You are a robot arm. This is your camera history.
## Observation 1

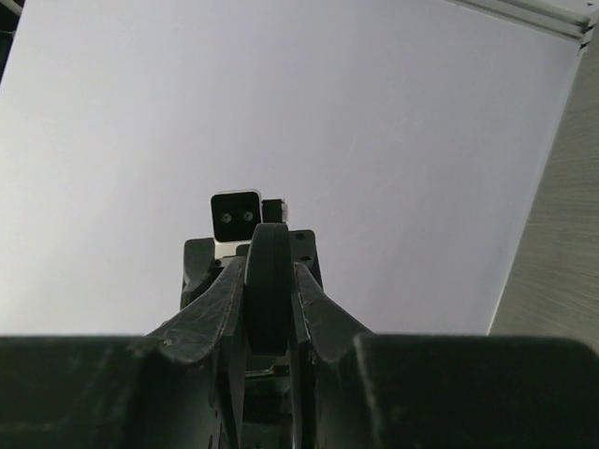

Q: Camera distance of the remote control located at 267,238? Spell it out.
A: one hundred twenty-five millimetres
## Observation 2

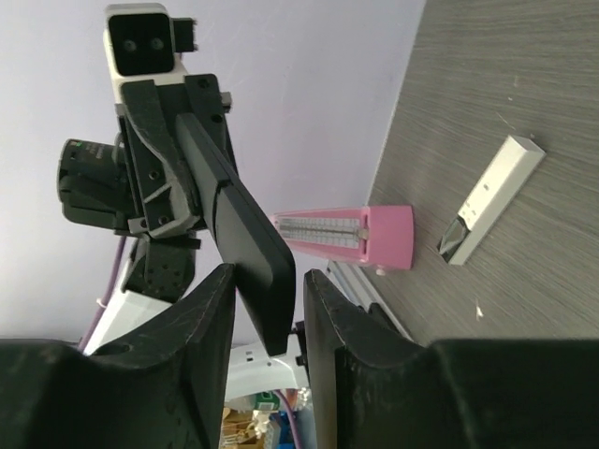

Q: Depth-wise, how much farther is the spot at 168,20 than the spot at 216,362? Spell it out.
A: one hundred seventy-seven millimetres
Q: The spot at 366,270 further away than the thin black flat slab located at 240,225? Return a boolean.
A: true
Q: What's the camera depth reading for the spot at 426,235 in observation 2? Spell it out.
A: five hundred fifty-three millimetres
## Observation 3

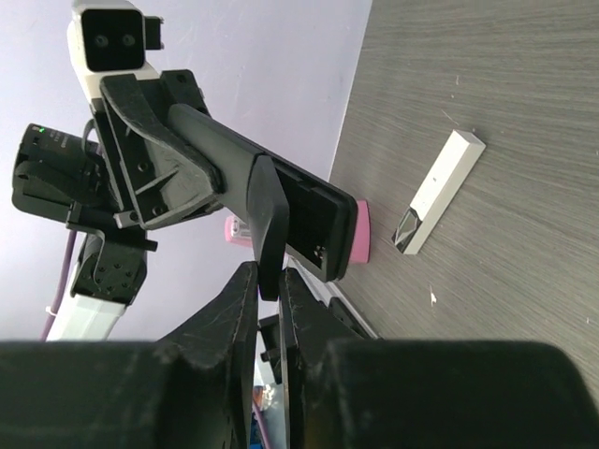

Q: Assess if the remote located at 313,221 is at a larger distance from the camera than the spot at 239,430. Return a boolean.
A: true
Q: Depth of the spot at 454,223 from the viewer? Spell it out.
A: four hundred forty-eight millimetres
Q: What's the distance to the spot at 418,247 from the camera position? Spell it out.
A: four hundred ninety-one millimetres
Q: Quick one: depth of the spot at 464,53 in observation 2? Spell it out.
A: five hundred twelve millimetres
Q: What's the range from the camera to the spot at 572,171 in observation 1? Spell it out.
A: five hundred ninety-five millimetres
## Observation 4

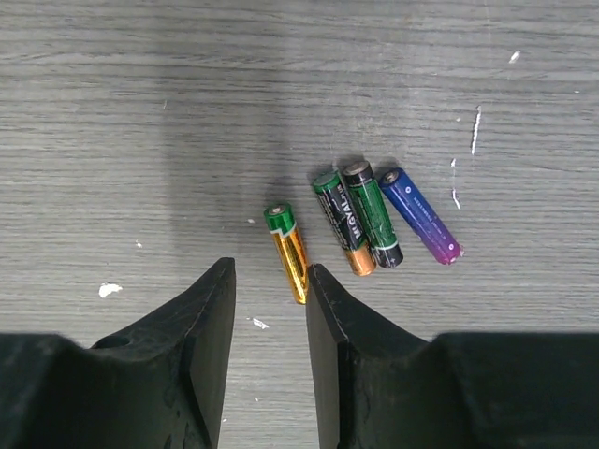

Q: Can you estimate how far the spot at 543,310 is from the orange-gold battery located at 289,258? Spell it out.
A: one hundred twenty-one millimetres
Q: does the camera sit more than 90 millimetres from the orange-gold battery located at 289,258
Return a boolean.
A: true
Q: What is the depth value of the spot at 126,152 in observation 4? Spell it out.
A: one hundred thirty-seven millimetres
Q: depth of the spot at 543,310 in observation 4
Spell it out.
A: one hundred eighty-seven millimetres
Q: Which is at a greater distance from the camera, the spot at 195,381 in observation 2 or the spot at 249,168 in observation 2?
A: the spot at 249,168 in observation 2
